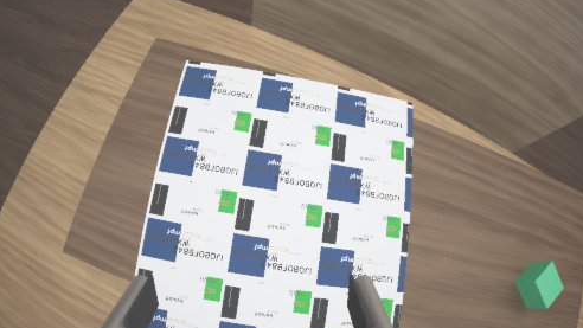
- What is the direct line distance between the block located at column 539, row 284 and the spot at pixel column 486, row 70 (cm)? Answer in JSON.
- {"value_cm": 53.2}
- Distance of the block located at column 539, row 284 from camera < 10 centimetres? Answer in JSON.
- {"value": false}
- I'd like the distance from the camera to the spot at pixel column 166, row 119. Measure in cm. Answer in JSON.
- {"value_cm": 27.8}
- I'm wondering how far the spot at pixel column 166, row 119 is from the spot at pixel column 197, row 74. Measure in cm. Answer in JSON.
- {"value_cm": 4.9}
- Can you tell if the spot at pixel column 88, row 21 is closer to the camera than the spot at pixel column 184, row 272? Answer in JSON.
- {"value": false}
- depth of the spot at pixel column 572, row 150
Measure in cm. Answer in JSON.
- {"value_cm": 134.4}
